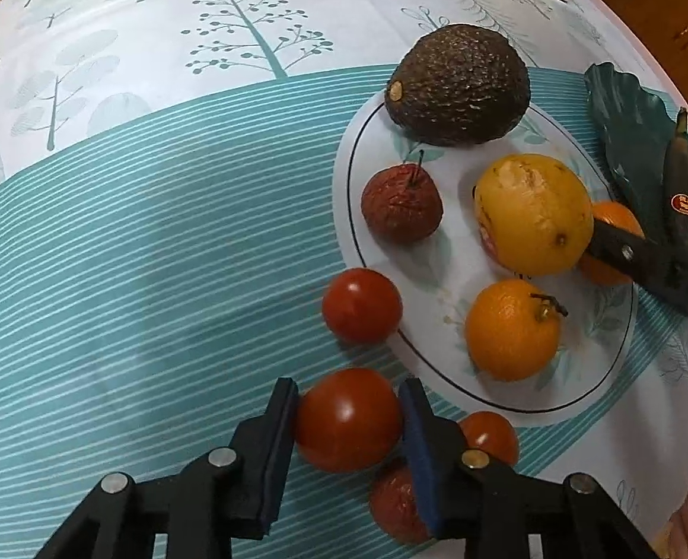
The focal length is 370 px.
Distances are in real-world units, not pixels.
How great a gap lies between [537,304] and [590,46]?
0.386 metres

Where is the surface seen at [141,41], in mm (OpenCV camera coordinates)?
(-120, -145, 160)

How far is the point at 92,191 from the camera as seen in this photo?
0.427ft

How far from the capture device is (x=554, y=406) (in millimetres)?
145

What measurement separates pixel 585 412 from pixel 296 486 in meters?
0.145

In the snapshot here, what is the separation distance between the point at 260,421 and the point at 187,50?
7.62 inches

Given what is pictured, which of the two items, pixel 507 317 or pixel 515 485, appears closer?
pixel 515 485

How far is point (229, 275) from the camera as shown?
133 millimetres

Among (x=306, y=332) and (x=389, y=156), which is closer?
(x=306, y=332)

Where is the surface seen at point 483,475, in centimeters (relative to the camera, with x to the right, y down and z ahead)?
(3.0, 4.2, 6.6)

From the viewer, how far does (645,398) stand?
6.28 inches

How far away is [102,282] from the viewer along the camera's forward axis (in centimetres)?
12.1

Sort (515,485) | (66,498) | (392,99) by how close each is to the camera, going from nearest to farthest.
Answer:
(515,485), (66,498), (392,99)

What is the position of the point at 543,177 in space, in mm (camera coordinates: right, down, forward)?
(76, -40, 121)

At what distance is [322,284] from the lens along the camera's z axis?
13.9cm

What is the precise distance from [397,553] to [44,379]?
158mm

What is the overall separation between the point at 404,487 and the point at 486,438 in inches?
1.34

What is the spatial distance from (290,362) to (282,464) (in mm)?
50

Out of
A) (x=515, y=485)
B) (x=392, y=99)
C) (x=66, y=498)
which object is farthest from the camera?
(x=392, y=99)

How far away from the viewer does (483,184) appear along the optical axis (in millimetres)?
138

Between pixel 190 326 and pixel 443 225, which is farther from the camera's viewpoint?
pixel 443 225

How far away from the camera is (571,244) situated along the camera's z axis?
0.121m

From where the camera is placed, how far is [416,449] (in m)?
0.084
